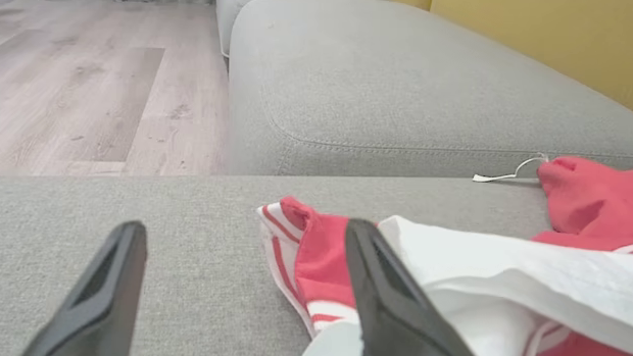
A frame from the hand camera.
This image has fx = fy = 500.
Q1. Depth reading at the surface at x=57, y=341? Round it.
A1. 7 cm

Q2. From the camera, how far is the surface at x=467, y=264? Round it.
A2. 15 cm

Q3. does the surface at x=355, y=185 sit closer to the lens than the surface at x=84, y=251 does
A3. nope

Q4. Has the surface at x=497, y=208 got more than 80 cm of space between it and the camera?
A4. nope

Q5. Could you estimate how far the surface at x=190, y=161 is from the camera? Round it.
A5. 121 cm

Q6. Q: distance between the surface at x=467, y=264 and the surface at x=80, y=147? Round it.
A6. 125 cm

Q7. Could you estimate how far the surface at x=80, y=147 is from the camera? Round it.
A7. 121 cm

